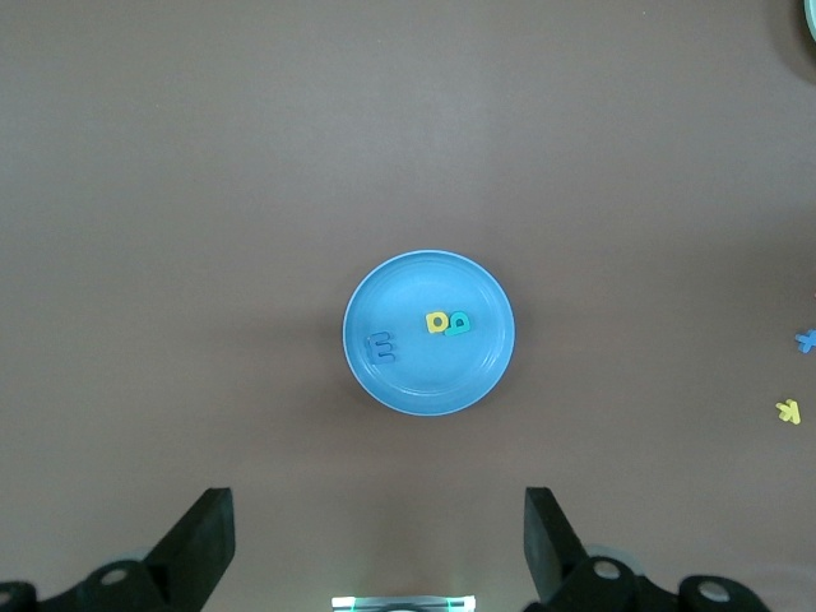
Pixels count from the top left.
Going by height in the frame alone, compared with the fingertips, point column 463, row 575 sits lower.
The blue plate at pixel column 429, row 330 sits 42.6 centimeters from the gripper's fingertips.
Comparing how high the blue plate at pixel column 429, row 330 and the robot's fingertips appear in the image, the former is higher.
